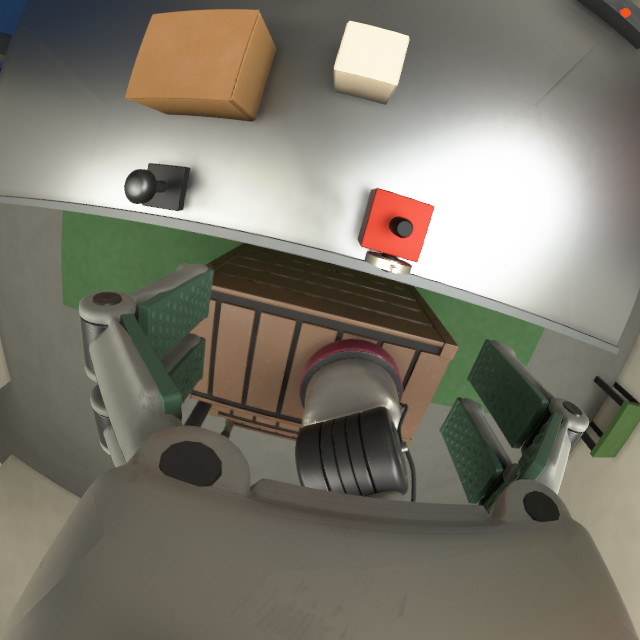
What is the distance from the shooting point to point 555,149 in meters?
0.428

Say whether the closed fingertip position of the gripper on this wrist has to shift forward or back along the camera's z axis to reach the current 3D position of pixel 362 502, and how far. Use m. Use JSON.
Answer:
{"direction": "back", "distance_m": 0.087}

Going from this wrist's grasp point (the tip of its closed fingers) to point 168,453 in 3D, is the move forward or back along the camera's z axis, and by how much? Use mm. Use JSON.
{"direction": "back", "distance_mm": 92}

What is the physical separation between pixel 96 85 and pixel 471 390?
6.290ft

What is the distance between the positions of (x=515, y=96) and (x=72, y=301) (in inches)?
84.22

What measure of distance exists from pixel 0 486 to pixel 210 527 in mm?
4380

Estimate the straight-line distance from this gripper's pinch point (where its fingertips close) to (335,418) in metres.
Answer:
0.307

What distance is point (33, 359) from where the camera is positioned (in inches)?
66.92

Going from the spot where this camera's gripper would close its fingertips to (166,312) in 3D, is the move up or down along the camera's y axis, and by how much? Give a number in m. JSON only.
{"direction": "up", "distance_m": 0.019}

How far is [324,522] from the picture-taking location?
3.2 cm

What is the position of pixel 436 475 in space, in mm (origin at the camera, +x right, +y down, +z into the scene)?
(763, 1018, 1823)

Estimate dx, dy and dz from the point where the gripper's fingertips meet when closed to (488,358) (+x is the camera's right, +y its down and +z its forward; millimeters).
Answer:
(59, -1, -13)

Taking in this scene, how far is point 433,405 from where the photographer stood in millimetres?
1612

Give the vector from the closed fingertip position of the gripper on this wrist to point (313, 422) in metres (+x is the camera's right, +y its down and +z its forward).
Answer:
(-0.018, 0.132, 0.319)

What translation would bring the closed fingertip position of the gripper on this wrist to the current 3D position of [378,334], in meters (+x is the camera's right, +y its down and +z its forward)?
(0.092, 0.008, 0.414)

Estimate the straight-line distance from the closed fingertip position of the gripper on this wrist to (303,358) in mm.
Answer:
434

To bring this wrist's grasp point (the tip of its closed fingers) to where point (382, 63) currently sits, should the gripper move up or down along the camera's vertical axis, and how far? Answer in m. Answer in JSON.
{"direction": "up", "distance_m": 0.364}

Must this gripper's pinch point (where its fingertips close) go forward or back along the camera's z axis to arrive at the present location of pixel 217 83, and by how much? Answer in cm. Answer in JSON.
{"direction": "forward", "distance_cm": 19.5}

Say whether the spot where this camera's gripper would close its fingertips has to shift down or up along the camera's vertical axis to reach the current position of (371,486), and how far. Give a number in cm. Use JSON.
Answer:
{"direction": "down", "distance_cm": 17.5}

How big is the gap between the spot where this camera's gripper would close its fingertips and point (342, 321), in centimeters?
40.3
